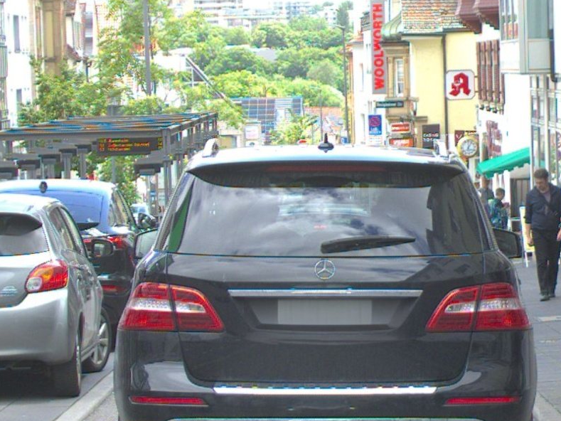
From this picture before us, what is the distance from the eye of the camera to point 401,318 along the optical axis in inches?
411

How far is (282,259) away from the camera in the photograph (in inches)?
415

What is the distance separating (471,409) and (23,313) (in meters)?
7.80

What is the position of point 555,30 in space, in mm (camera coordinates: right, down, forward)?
(5103, -3304, 45114)

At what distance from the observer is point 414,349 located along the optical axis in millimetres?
10405

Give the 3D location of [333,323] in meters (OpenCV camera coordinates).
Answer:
(0.22, 0.48, 10.44)

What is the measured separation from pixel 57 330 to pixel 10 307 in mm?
369

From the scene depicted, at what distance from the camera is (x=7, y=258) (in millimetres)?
17421

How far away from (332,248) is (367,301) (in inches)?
11.0

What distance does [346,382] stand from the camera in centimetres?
1033

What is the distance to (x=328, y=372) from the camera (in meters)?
10.4

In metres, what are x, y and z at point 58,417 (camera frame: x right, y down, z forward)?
(-1.48, 1.37, 16.21)

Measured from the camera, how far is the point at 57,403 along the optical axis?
681 inches

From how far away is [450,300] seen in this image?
34.2 feet

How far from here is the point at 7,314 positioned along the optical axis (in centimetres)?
1729

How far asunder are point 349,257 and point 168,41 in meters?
48.4
